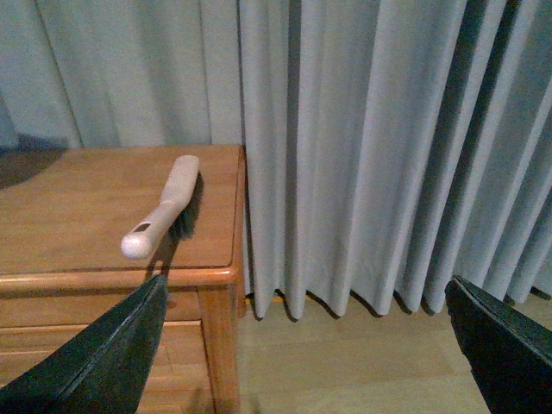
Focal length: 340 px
How far ahead along the tool axis is the brush from the TCP?

Around 253 mm to go.

Test item: indicate whether the brush is located left or right of the gripper.

Left, I think.

